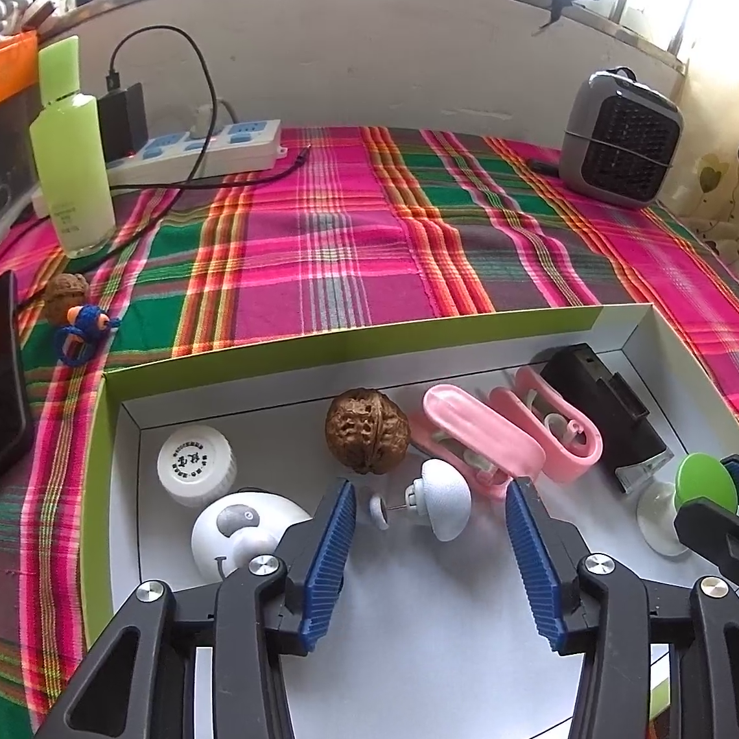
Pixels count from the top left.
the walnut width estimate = 3cm
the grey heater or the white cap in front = the white cap
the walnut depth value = 12cm
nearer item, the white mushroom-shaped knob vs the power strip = the white mushroom-shaped knob
